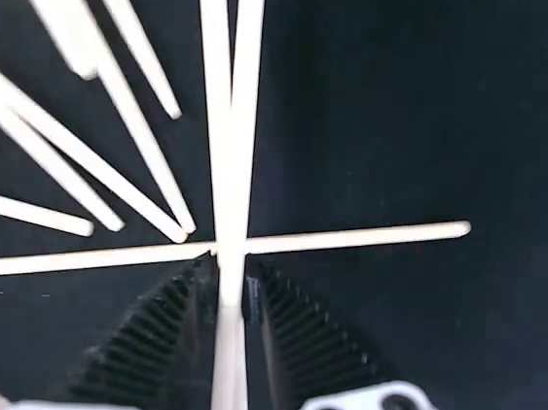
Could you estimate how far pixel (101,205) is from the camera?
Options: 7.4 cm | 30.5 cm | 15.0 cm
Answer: 15.0 cm
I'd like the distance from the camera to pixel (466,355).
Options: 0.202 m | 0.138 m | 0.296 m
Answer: 0.202 m
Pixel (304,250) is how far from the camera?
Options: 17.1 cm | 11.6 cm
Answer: 17.1 cm
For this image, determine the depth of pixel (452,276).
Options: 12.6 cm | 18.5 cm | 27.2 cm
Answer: 18.5 cm
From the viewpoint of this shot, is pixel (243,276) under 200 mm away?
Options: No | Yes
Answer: Yes
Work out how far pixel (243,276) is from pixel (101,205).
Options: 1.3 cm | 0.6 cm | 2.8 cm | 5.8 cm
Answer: 5.8 cm
